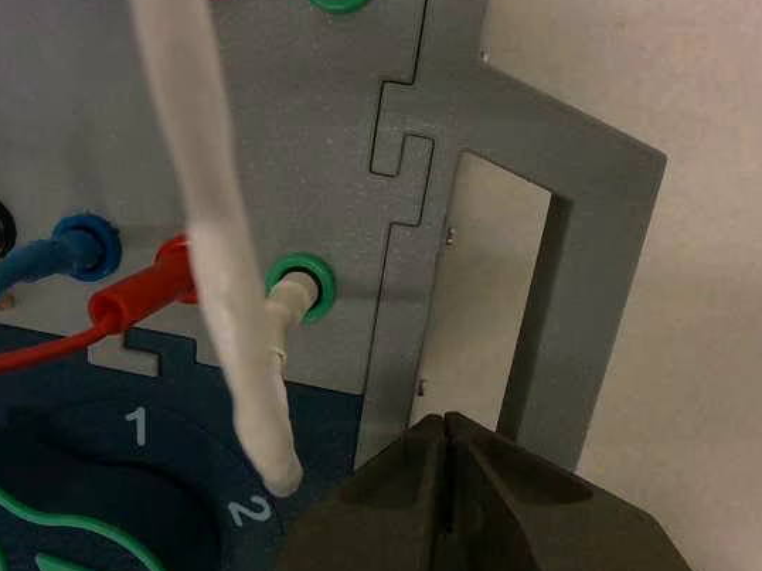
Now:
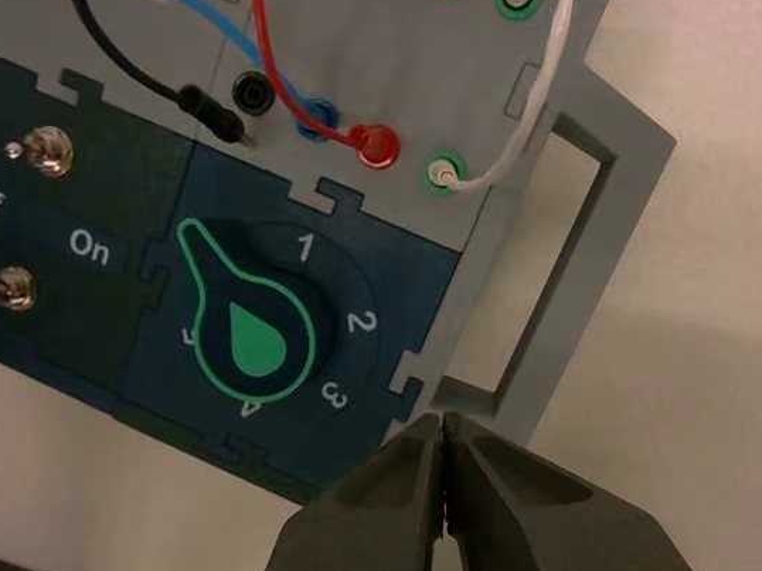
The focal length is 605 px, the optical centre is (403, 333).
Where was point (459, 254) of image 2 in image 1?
[360, 396]
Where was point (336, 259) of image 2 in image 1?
[186, 435]
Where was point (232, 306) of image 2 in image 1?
[40, 561]
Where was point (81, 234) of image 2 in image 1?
out of view
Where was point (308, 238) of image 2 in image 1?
[137, 414]
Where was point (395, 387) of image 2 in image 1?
out of view
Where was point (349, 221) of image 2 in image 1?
[186, 381]
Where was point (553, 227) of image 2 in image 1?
[511, 247]
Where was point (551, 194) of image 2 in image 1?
[499, 204]
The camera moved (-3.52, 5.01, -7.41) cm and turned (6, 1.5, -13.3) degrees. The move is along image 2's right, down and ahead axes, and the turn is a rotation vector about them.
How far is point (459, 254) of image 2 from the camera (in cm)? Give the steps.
In image 1: (360, 396)
Lens distortion: small
With the camera's turn undone = (360, 396) rotated by (-6, -1.5, 13.3) degrees = (322, 447)
Disparity in y = 447 − 254 = 193 px
Pixels from centre = 447 − 333 = 114 px
Depth = (focal length × move down − pixels from centre × move ahead) / disparity = (605 × 5.01 − 114 × (-7.41)) / 193 = (3031.05 − (-844.74)) / 193 = 3875.79 / 193 = 20.1 cm
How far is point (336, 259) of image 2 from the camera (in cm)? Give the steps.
In image 1: (186, 435)
Lens distortion: small
With the camera's turn undone = (186, 435) rotated by (-6, -1.5, 13.3) degrees = (138, 446)
Disparity in x = 138 − 336 = -198 px
Pixels from centre = 138 − 403 = -265 px
Depth = (focal length × move right − pixels from centre × move ahead) / disparity = (605 × (-3.52) − (-265) × (-7.41)) / (-198) = (-2129.6 − 1963.65) / (-198) = -4093.25 / (-198) = 20.7 cm
